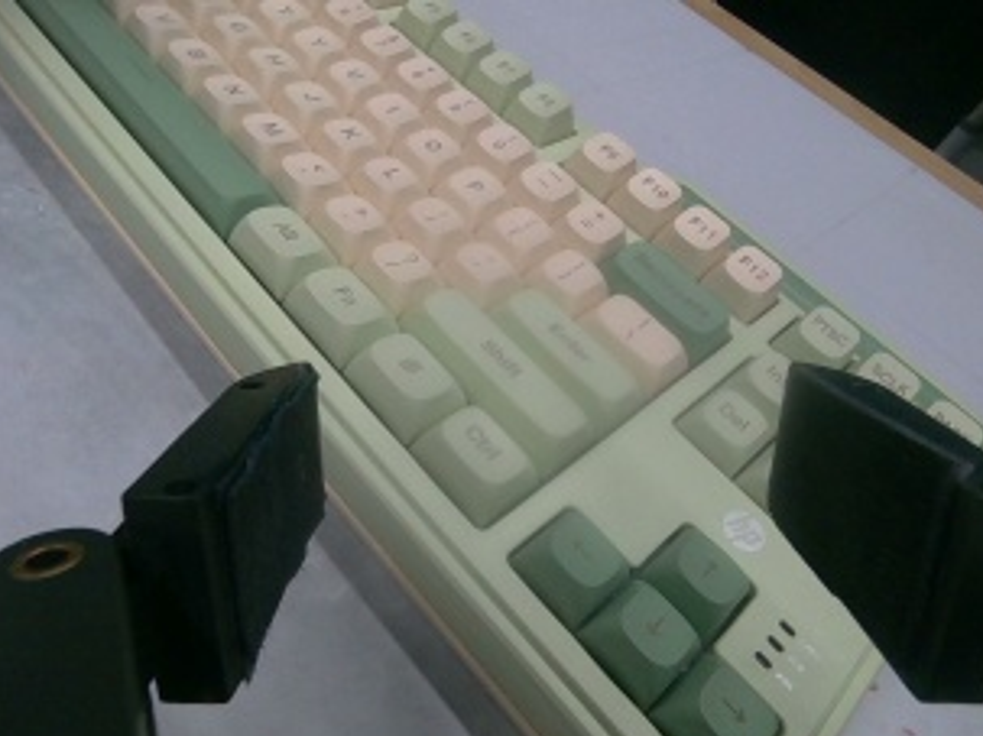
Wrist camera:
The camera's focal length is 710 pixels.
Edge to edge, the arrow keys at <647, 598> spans 1.7 cm.
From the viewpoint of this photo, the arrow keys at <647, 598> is 13.3 cm away.
